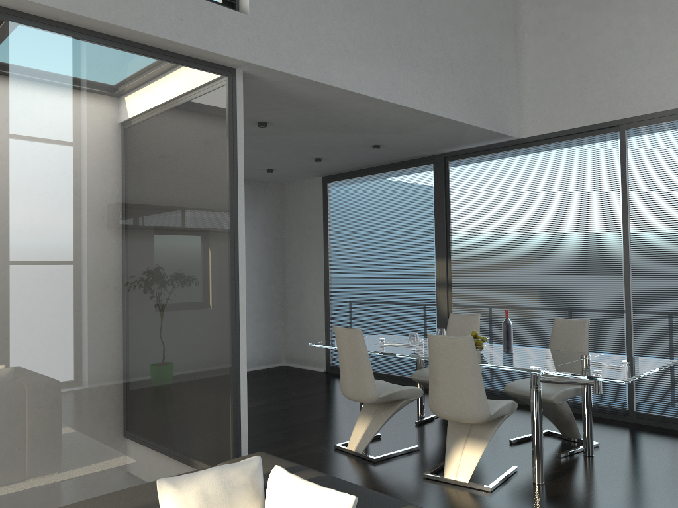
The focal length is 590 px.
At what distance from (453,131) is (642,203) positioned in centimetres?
179

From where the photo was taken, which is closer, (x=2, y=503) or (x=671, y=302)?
(x=2, y=503)

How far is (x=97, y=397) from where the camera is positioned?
3.11 meters

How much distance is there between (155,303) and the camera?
3.36 meters

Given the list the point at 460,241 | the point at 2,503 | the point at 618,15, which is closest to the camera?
the point at 2,503

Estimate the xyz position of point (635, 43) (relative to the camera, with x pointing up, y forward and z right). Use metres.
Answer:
(1.86, 5.18, 2.62)

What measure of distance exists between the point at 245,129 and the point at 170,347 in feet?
8.60

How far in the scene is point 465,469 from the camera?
12.4 feet

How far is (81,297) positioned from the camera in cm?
307

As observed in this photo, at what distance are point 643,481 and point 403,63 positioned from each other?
11.3 feet

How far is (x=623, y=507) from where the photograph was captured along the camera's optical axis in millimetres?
3355

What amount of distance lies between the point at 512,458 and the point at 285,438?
71.4 inches

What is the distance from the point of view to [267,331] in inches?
335

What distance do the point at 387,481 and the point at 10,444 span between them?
223 cm

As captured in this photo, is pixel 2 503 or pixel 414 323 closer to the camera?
pixel 2 503

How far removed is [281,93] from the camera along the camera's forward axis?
14.2 feet

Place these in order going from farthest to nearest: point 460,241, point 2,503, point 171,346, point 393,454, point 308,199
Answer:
point 308,199 > point 460,241 > point 393,454 > point 171,346 > point 2,503

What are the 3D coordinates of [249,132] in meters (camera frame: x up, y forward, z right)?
(1.14, 5.52, -0.84)

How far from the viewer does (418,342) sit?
4723mm

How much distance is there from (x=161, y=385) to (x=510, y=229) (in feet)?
13.2

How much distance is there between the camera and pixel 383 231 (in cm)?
733

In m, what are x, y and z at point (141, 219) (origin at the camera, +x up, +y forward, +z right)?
(0.20, 3.32, -1.12)

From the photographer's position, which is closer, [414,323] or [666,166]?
[666,166]
